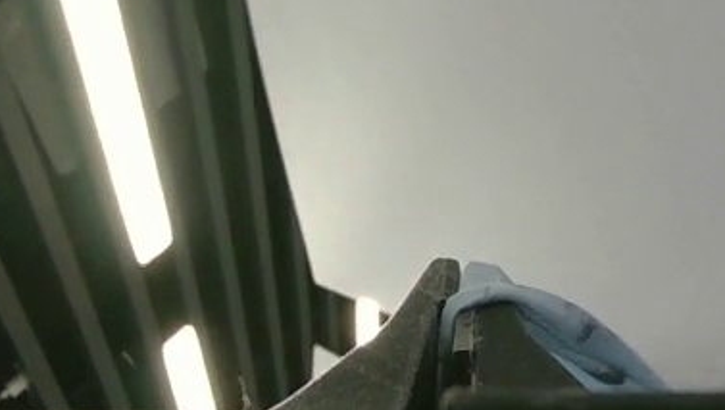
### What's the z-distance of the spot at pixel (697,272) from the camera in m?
0.69

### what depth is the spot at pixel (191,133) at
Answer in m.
1.97

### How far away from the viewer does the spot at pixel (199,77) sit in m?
1.91

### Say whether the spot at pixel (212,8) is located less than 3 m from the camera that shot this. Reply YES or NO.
YES

